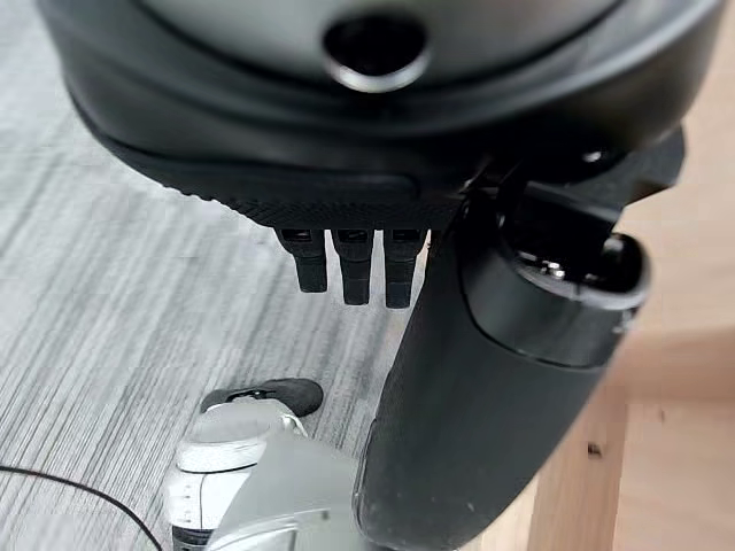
Q: Tell me how far into the scene the point at <598, 168> sits, measured from the camera.
A: 5.6 cm
Q: Which is further off, the point at <431, 333> or the point at <652, 39>?
A: The point at <431, 333>
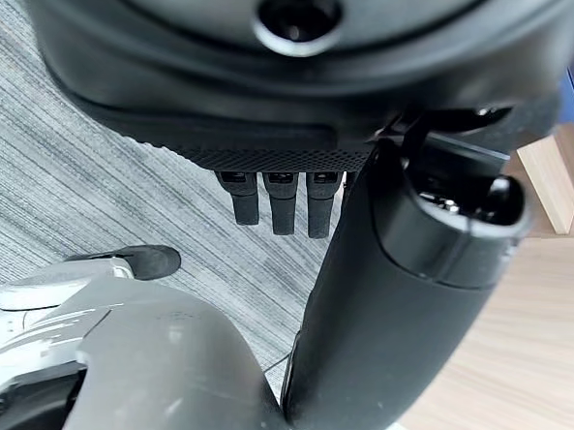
Q: Tell me how far into the scene the point at <273, 333> sits, measured from the camera.
A: 71.5 cm
Q: Which is further off, the point at <204, 118> or the point at <47, 86>?
A: The point at <47, 86>
